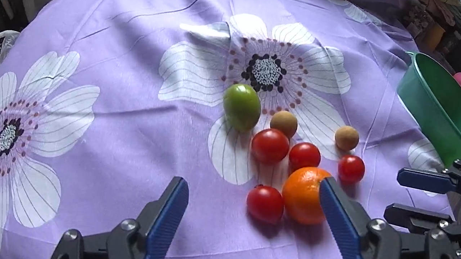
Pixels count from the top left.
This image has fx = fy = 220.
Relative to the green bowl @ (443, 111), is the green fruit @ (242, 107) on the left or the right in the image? left
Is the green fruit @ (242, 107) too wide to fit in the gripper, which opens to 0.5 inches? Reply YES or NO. YES
